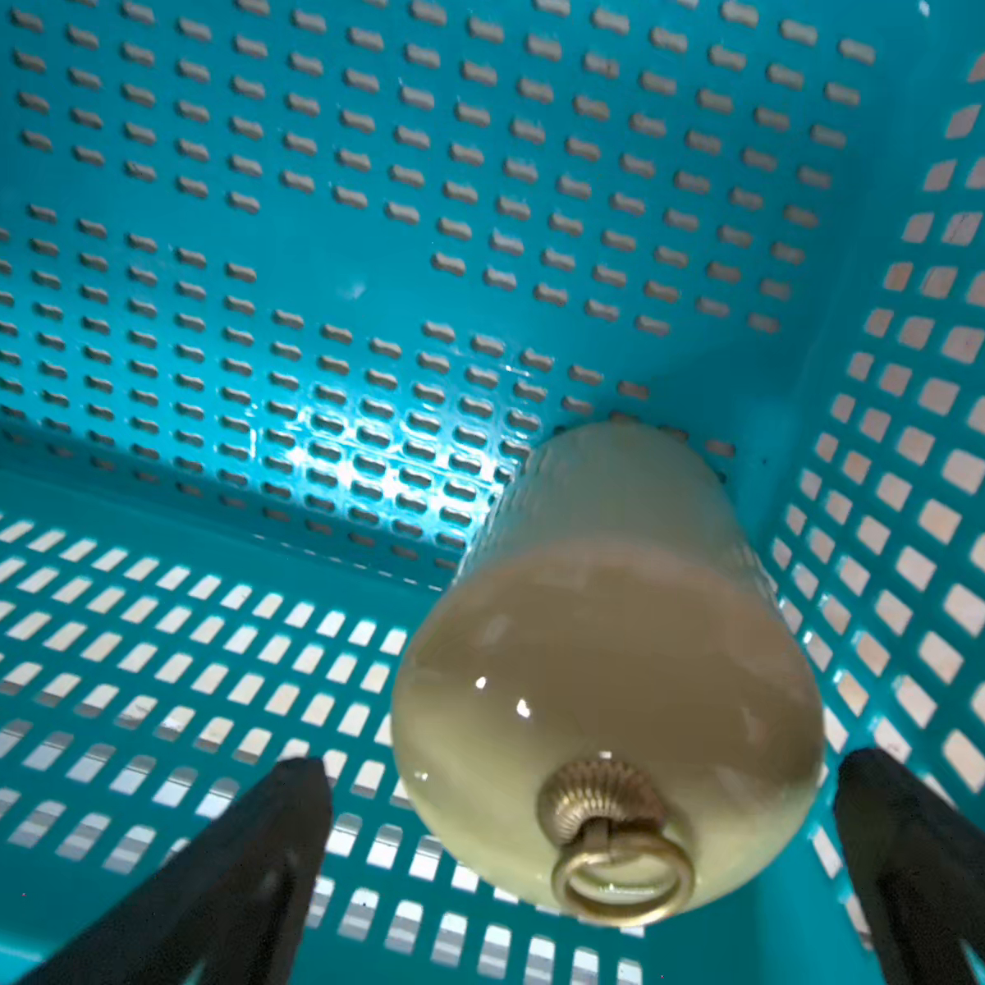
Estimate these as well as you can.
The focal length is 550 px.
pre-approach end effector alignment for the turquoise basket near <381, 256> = Left by 59 millimetres; up by 71 millimetres
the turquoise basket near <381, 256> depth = 164 millimetres
